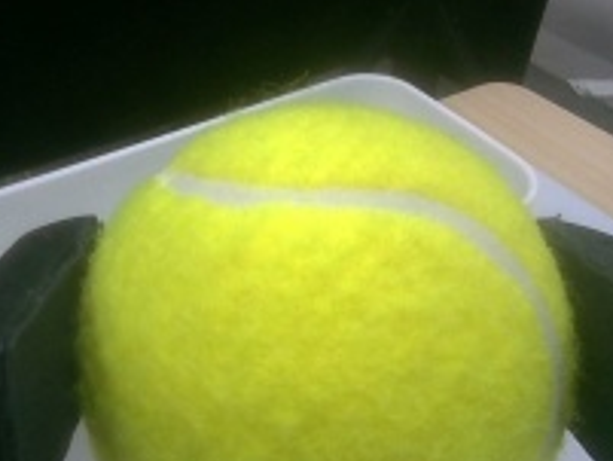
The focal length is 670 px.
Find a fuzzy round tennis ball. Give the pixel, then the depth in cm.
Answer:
[321,343], 6.0 cm

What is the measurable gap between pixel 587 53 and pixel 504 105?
1.71 m

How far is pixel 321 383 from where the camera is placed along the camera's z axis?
0.195 ft

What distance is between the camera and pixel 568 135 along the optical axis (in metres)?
0.46

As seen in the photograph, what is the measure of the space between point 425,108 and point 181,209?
0.21 m

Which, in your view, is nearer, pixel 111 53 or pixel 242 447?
pixel 242 447

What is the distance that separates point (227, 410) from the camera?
0.200 feet

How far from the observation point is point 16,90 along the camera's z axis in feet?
3.65

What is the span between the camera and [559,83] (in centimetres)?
184.3

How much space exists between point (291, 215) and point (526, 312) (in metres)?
0.03

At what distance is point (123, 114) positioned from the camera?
1.26 metres

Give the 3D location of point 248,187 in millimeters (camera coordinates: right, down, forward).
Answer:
(-6, -4, 64)

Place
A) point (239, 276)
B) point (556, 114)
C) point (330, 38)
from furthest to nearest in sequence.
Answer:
point (330, 38) → point (556, 114) → point (239, 276)

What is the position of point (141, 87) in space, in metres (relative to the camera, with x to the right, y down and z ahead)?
(-0.316, -0.275, 1.241)

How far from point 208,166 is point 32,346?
0.02m

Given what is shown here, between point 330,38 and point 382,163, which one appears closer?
point 382,163

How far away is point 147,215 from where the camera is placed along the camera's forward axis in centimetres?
6.9

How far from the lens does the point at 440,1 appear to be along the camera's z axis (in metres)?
1.43
